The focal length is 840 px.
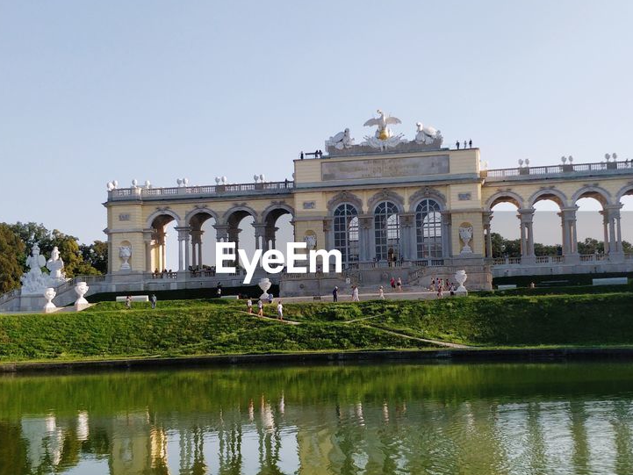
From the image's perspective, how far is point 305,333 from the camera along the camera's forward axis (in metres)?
34.0

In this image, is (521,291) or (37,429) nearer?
(37,429)

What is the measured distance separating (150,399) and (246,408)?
3623 mm

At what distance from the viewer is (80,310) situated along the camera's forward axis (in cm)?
4651

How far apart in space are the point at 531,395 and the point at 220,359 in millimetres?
14588

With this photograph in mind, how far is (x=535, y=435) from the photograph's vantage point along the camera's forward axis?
42.8ft

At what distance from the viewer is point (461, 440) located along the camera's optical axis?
42.4 ft

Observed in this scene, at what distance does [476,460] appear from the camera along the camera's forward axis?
11.4 m

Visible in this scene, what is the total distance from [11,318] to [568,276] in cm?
3031

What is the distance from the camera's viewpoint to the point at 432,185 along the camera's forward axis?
188 ft

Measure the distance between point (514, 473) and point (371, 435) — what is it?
3698 mm

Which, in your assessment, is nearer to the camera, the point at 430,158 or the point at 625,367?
the point at 625,367

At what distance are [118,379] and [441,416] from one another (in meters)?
13.8

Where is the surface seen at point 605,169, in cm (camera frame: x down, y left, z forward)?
(-463, -1955, 5612)

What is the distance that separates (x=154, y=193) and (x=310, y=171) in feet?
39.3

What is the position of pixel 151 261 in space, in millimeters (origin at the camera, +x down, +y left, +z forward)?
(1751, 12017, 61857)

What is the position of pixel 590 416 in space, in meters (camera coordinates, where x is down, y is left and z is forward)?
(3.19, -4.87, 14.66)

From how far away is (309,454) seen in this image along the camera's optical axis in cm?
1261

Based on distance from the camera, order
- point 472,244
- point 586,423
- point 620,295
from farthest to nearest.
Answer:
point 472,244, point 620,295, point 586,423

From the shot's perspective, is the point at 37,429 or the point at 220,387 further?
the point at 220,387

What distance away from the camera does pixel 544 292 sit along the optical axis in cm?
4003

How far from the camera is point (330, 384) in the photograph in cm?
2231

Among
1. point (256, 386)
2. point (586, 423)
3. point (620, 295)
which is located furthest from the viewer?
point (620, 295)
